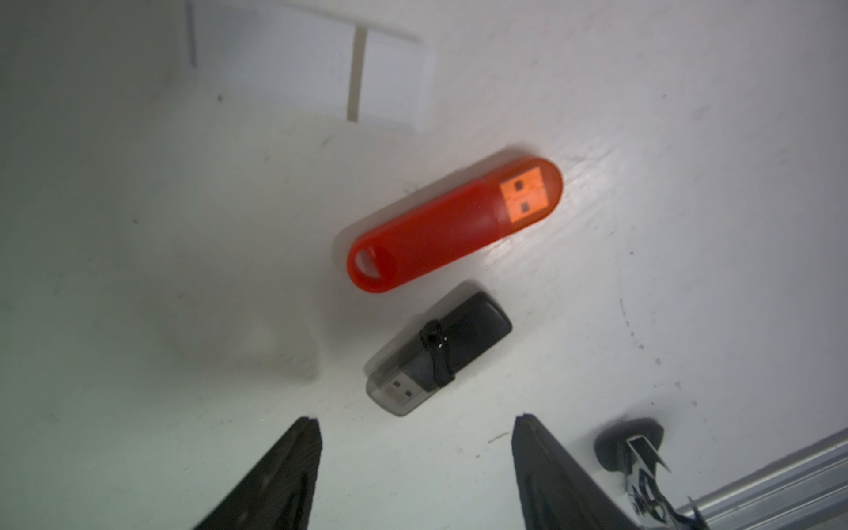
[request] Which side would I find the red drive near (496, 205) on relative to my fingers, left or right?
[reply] right
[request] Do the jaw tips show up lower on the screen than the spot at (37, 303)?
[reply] yes
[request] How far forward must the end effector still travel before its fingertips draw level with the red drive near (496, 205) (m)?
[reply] 0.016
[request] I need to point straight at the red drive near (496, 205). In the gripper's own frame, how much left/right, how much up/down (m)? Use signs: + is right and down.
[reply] [0.020, -0.065]
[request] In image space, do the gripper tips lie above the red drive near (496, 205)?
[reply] no
